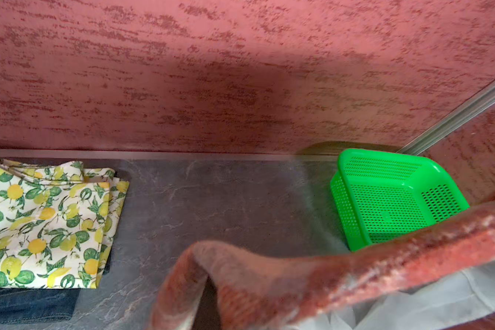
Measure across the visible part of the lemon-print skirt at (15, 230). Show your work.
Real span ~ 19.5 cm
Edges: (12, 287), (19, 163)
Span in pixels = sqrt((19 - 12)**2 + (287 - 163)**2) = 124 px
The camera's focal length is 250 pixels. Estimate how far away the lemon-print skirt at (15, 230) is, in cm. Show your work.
Depth = focal length * real span / span in pixels = 250 * 19.5 / 124 = 39.3 cm
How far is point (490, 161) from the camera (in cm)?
64.0
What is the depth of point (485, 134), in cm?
65.1
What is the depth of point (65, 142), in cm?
53.3
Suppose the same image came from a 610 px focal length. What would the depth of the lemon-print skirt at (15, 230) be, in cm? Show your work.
Depth = focal length * real span / span in pixels = 610 * 19.5 / 124 = 95.9 cm
